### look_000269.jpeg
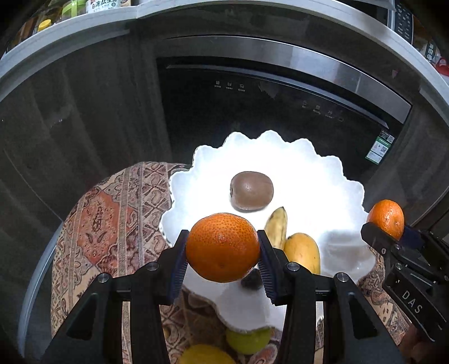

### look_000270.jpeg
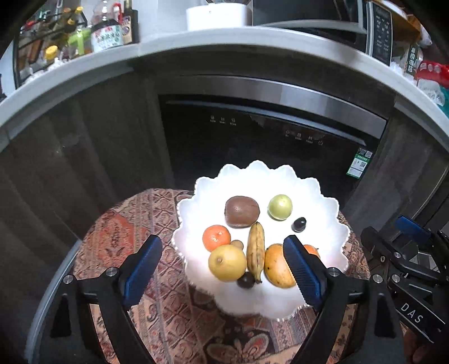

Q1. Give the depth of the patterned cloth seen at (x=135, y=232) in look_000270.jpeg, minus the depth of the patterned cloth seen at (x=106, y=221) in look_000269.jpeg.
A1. 70mm

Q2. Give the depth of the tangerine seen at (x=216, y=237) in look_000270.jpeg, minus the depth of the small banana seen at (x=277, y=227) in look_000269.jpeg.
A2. 52mm

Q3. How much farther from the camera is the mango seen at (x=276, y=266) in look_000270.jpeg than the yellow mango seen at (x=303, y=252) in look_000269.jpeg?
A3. 50mm

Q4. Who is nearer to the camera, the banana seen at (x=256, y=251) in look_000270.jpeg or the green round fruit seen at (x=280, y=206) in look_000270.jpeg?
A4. The banana

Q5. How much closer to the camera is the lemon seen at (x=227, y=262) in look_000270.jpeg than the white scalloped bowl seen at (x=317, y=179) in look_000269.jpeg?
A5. 48mm

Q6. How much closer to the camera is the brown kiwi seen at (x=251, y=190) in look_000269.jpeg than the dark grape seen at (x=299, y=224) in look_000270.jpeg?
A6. 67mm

